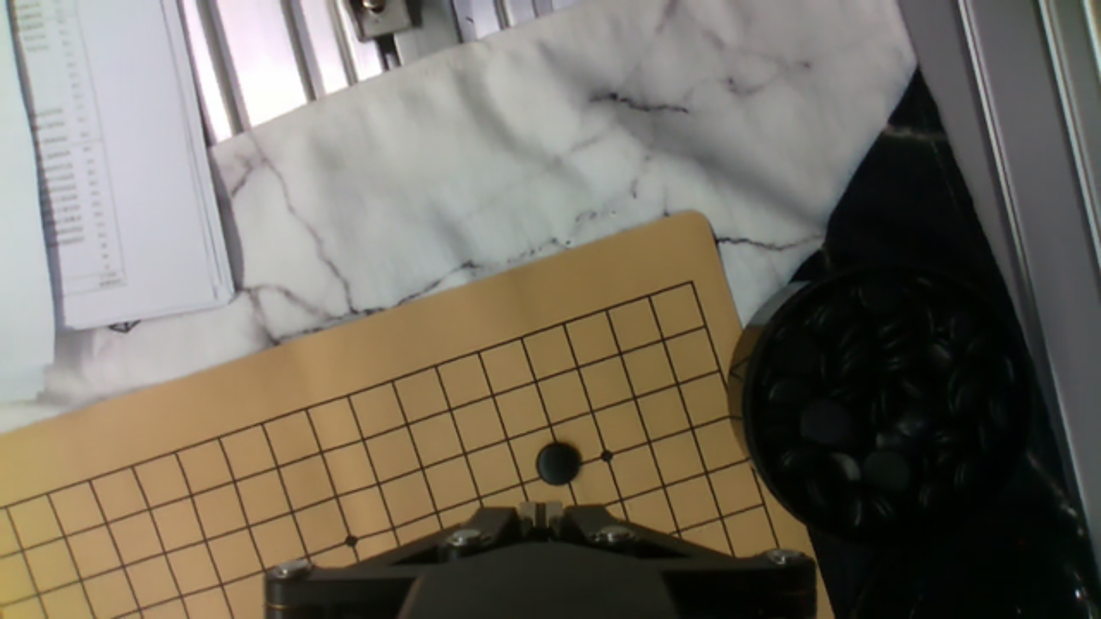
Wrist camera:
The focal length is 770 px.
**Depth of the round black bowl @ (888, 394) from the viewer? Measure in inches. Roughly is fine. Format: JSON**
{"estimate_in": 14}

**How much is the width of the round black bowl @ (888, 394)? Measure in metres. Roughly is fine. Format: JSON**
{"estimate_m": 0.13}

